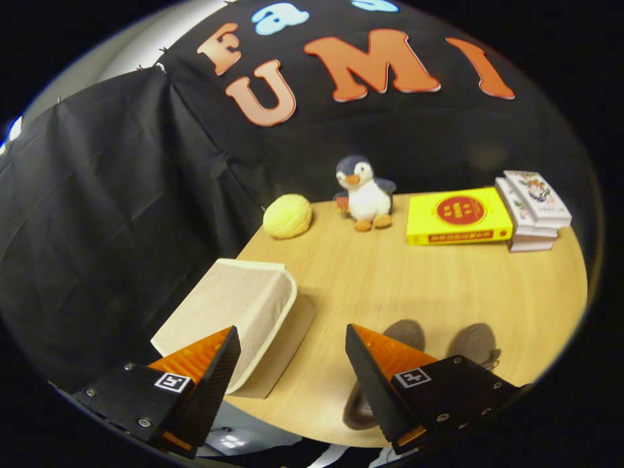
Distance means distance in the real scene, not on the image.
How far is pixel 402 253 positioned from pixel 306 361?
356mm

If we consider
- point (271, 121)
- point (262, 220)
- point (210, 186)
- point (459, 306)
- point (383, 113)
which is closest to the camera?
point (459, 306)

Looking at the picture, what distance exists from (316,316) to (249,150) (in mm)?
916

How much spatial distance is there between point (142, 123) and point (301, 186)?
0.886 metres

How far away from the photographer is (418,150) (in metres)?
0.625

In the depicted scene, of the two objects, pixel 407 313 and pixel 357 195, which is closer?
pixel 407 313

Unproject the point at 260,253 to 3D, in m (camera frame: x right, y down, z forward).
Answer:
(-0.180, 0.079, 0.725)

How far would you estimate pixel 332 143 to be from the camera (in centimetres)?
75.8

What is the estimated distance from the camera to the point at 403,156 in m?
0.670

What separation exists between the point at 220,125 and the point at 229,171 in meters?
0.294

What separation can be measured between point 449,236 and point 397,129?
445 mm

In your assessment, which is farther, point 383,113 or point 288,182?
point 288,182

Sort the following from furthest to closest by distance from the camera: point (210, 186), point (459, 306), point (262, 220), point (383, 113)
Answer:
point (262, 220), point (210, 186), point (383, 113), point (459, 306)

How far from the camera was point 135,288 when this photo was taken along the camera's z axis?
0.591m

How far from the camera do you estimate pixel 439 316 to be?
0.328m

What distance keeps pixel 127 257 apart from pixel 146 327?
13.26 inches

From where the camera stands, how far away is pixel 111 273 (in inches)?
20.15

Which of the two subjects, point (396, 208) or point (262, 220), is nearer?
point (396, 208)

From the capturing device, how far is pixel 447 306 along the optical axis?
1.099ft

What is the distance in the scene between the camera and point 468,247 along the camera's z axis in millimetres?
414

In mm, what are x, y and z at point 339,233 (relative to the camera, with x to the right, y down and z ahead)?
(84, -2, 642)

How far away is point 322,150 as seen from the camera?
80.2 centimetres

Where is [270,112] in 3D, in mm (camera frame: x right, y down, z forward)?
(-156, -585, 746)
